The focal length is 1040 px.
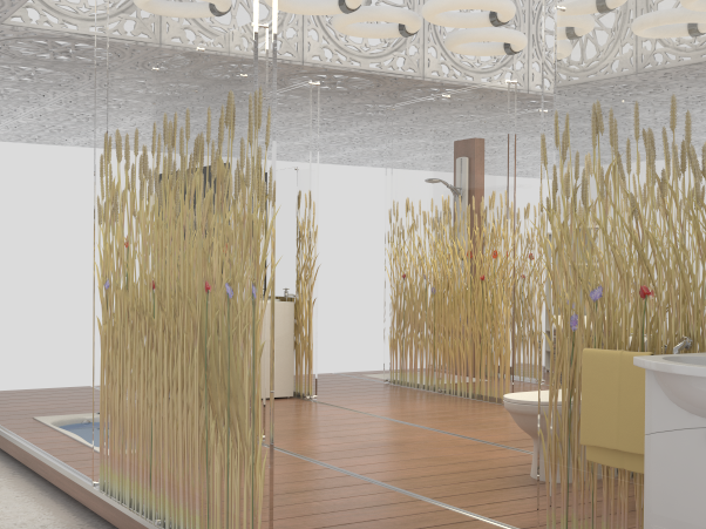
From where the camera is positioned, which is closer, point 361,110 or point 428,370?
point 428,370

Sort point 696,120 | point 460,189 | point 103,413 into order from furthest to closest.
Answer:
point 460,189 → point 103,413 → point 696,120

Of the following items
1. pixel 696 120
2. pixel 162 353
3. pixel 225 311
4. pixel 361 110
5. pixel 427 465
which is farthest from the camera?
pixel 361 110

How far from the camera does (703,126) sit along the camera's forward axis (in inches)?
136

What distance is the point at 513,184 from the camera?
327 inches

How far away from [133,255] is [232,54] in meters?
1.26

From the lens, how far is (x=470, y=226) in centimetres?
866

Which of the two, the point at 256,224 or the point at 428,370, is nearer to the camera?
the point at 256,224

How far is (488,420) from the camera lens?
24.5ft

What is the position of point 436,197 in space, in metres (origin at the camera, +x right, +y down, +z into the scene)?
(0.73, -0.58, 9.08)

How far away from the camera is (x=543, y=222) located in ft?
13.6

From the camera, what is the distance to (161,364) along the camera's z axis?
4296 millimetres

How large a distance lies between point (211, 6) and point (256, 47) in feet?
1.39

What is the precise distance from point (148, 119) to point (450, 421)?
3760mm

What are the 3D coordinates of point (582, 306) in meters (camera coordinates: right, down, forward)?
(0.87, 0.16, 3.95)

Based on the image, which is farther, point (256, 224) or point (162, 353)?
point (162, 353)

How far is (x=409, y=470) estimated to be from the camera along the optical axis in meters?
5.59

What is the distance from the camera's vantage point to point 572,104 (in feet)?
13.1

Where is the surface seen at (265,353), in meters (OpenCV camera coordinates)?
(-0.30, 0.31, 3.62)

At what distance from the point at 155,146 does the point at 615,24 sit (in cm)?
191

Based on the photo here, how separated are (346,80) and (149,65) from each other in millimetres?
5202

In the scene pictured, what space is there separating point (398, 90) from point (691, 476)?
732 centimetres

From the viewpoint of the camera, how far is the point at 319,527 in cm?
437
